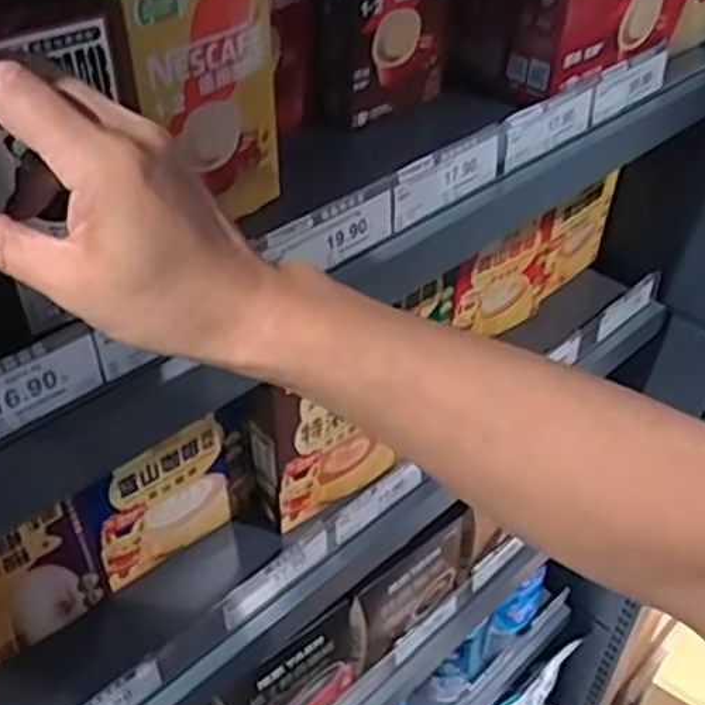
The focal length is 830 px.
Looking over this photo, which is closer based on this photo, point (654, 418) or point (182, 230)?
point (182, 230)

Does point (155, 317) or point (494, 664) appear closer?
point (155, 317)

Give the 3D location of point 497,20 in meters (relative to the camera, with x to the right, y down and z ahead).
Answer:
(0.110, -0.252, 0.640)

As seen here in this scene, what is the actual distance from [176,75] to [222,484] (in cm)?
33.3

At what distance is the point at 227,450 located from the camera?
65.0 cm

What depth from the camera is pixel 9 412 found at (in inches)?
14.96

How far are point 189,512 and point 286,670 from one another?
21.6 cm

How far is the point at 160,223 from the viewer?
0.31 metres

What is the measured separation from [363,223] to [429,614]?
567 mm

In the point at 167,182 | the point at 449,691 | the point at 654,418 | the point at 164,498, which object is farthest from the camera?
the point at 449,691

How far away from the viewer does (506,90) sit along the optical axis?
2.186 ft

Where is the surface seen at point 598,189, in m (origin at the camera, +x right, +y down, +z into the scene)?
(0.259, -0.171, 0.882)

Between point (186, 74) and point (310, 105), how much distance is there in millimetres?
193

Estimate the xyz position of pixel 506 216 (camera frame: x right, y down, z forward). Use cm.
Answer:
(14.3, -12.6, 77.6)

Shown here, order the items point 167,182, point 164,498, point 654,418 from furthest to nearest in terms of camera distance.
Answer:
1. point 164,498
2. point 654,418
3. point 167,182

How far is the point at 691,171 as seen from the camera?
850 mm

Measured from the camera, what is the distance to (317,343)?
0.33 meters

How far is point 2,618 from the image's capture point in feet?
1.87

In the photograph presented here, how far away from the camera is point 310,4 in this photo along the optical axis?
58.6 cm

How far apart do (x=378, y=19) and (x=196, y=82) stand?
0.18 m

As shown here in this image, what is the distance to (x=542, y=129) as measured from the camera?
58.2cm

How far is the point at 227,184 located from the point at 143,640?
0.37 m

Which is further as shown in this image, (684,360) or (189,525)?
(684,360)
